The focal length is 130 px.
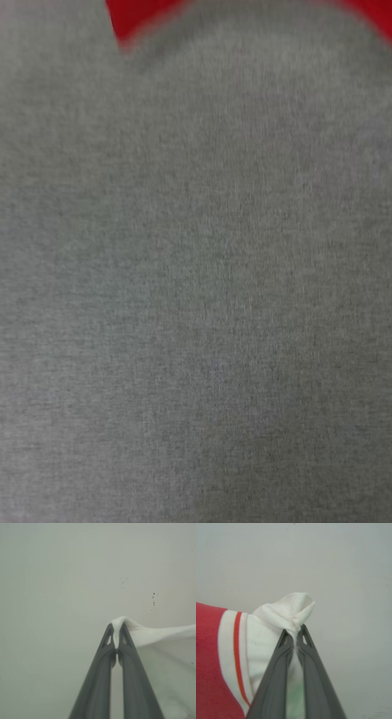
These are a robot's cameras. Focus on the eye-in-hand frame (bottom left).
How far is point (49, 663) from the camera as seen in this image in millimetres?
407

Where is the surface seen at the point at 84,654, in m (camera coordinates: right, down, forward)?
(-0.038, 0.095, 0.390)

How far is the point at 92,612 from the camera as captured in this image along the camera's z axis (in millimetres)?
389

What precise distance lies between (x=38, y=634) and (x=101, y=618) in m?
0.180

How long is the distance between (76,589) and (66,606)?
5.9cm

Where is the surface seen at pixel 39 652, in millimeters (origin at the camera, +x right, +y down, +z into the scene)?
(-161, 88, 409)

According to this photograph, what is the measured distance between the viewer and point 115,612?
1.227ft

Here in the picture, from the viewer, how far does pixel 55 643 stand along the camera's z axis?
0.400 meters

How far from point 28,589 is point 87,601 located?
179 millimetres

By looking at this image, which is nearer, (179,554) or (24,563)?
(179,554)

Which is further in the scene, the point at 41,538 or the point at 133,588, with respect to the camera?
the point at 41,538

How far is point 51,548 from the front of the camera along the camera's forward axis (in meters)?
0.450

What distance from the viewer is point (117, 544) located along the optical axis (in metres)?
0.426

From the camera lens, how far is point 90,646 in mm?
386

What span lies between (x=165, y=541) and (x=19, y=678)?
0.622 metres

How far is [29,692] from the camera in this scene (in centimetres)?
42.5

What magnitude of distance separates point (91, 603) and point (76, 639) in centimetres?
10.9

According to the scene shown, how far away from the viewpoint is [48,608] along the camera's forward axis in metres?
0.399

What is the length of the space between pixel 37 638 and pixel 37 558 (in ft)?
0.828

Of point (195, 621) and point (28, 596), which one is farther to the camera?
point (28, 596)

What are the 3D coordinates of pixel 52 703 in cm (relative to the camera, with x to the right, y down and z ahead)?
(-13.1, 24.1, 41.7)
